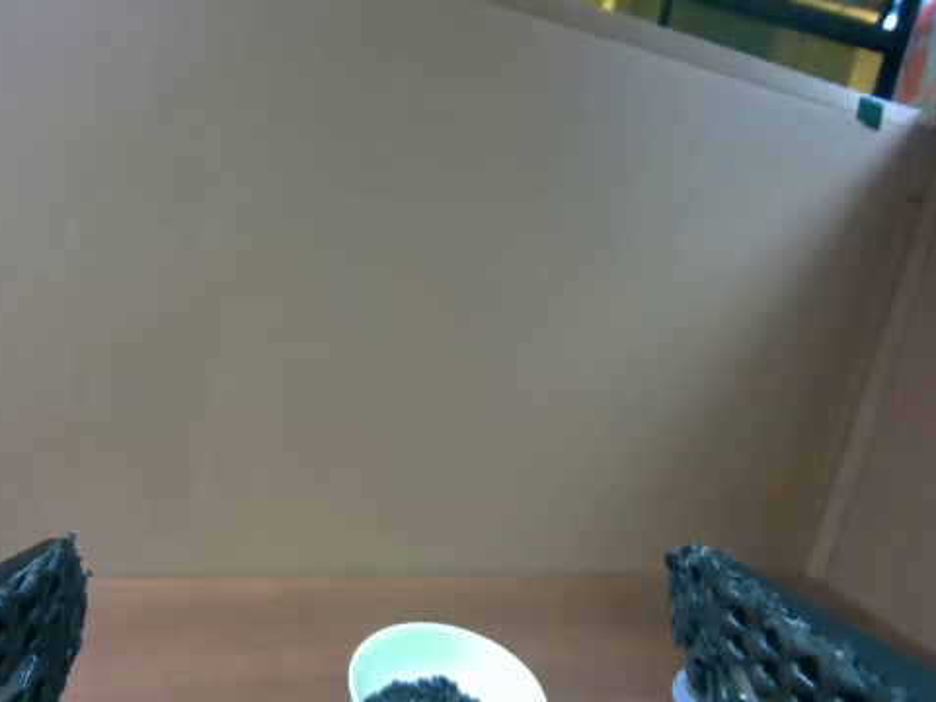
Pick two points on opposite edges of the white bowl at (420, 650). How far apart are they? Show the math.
Actual size ≈ 15.6 cm
Edges: (351, 662), (519, 662)
Size in the image = 519 − 351 = 168 px
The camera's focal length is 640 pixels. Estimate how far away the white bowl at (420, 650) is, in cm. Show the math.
Distance from the camera = focal length × actual size ÷ size in the image = 640 × 15.6 ÷ 168 = 59.4 cm
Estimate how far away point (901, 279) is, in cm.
97.7
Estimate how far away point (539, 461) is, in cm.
88.1
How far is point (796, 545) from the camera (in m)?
1.051
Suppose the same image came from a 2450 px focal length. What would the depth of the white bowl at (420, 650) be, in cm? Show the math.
Distance from the camera = focal length × actual size ÷ size in the image = 2450 × 15.6 ÷ 168 = 227.5 cm
